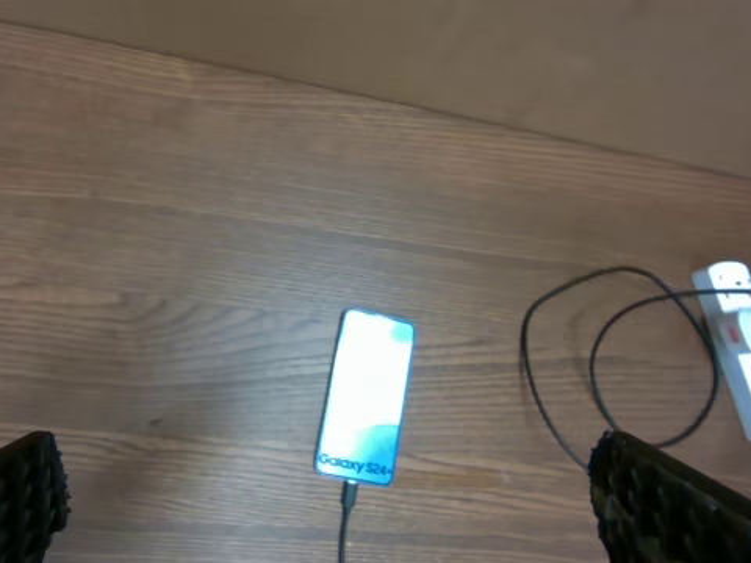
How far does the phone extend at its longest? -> 0.158 m
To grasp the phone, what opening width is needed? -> 0.074 m
